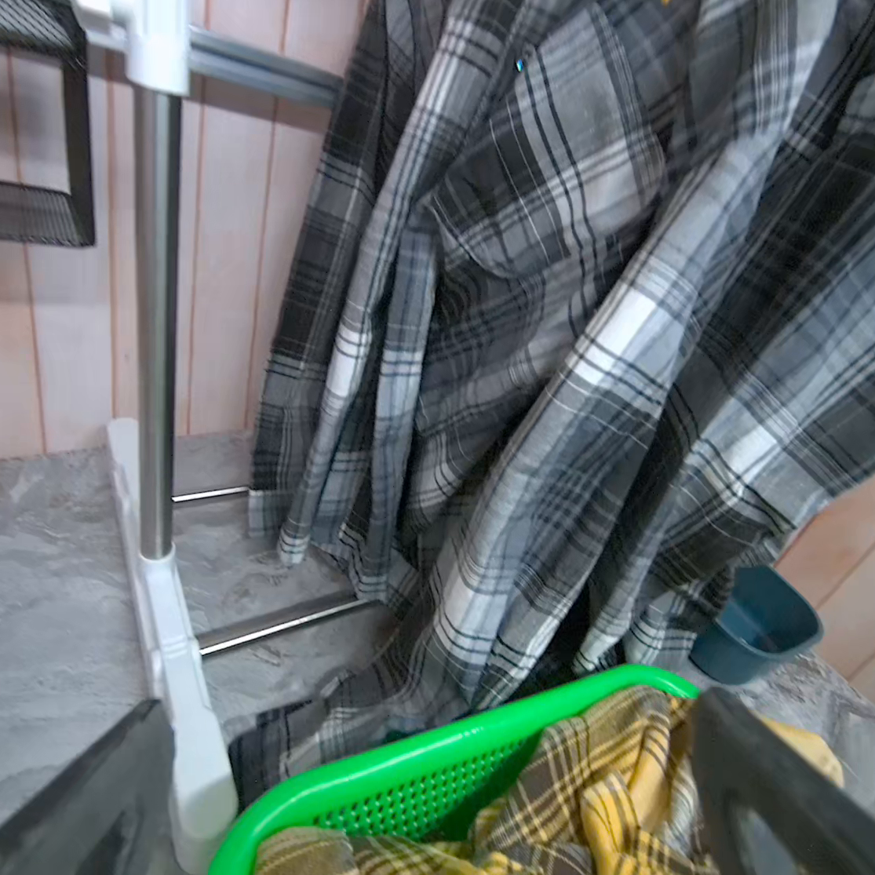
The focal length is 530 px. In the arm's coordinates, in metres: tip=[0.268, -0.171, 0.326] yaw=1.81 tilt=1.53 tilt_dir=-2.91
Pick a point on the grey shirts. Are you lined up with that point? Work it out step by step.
Grey shirts: pixel (632, 300)
Where the gripper would land, going straight down: below the picture
Gap right in the picture: about 0.091 m
Gap up in the picture: about 0.191 m
Picture right, in the arm's axes = (cos(yaw), sin(yaw)) = (cos(1.81), sin(1.81)) = (-0.237, 0.972)
Picture up, in the arm's axes = (-sin(yaw), cos(yaw)) = (-0.972, -0.237)
Move = gap right * picture right + gap up * picture up = 0.091 * (-0.237, 0.972) + 0.191 * (-0.972, -0.237) = (-0.207, 0.043) m
Goal = tip + move = (0.268, -0.171) + (-0.207, 0.043) = (0.061, -0.128) m
Distance to move = sqrt((-0.207)^2 + 0.043^2) = 0.211 m
Lined up (within 0.02 m)? 0.211 >= 0.02, so no
